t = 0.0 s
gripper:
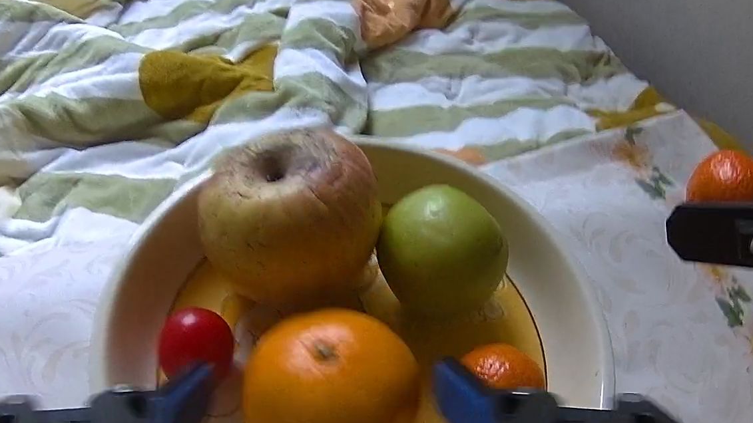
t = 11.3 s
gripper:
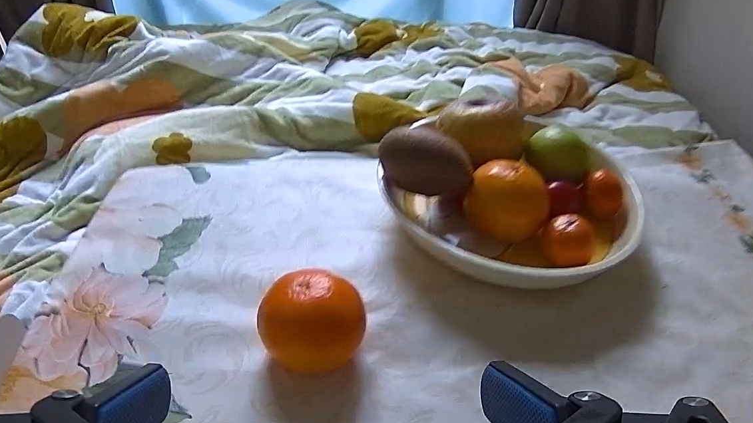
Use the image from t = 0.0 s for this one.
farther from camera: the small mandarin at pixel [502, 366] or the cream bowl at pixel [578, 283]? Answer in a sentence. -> The cream bowl sits farther back.
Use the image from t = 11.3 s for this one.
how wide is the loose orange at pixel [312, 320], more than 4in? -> No.
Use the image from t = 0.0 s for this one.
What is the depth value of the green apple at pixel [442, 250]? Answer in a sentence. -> I'd say 6.9in.
